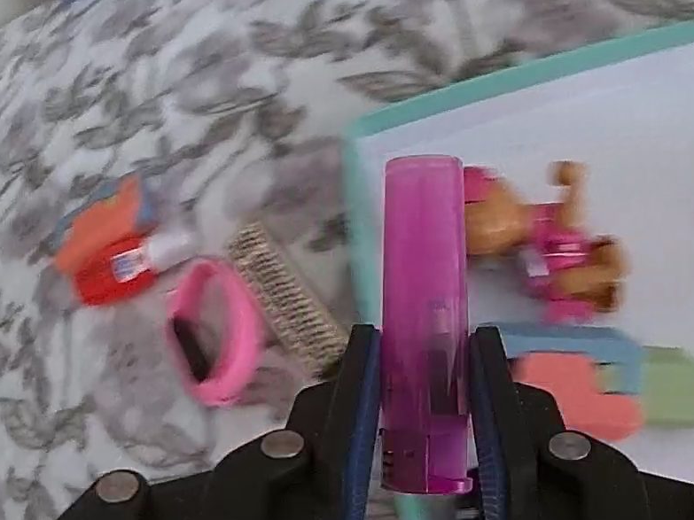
1. If you faced the camera, which of your ears, right or left, would be nearer to the pink wristband?
A. right
B. left
A
2. Wedging a spacer between the pink wristband and the translucent magenta tube, should it be placed just right or left of the translucent magenta tube in the image?
A. left
B. right
A
3. If something is placed just right of the translucent magenta tube in the picture, is it on the side of the translucent magenta tube that faces the orange-red toy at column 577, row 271?
A. no
B. yes
B
4. Suppose someone stood far beyond both objects, looking straight back toward the camera. Which would be farther from them, the pink wristband or the translucent magenta tube?
A. the pink wristband
B. the translucent magenta tube
B
5. Treated as a south-up map, would the pink wristband lie to the south of the orange-red toy?
A. yes
B. no
B
6. In a NumPy image array indexed as img[row, col] with row 0 at the top, is the row index of the pink wristband smaller than that of the translucent magenta tube?
A. no
B. yes
A
